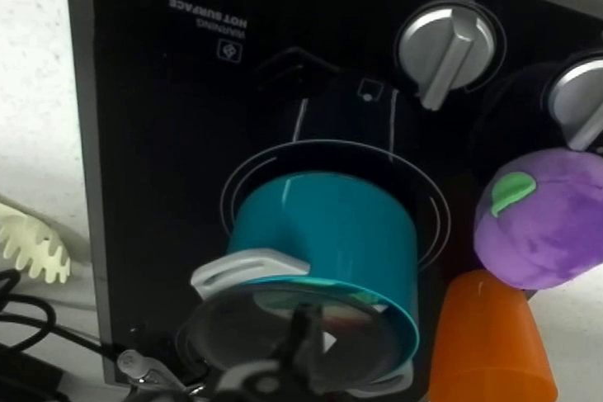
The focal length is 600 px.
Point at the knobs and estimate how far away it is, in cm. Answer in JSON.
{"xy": [446, 47], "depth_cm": 26.0}
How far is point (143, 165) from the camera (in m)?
0.340
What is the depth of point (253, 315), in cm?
29.7
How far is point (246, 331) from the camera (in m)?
0.307
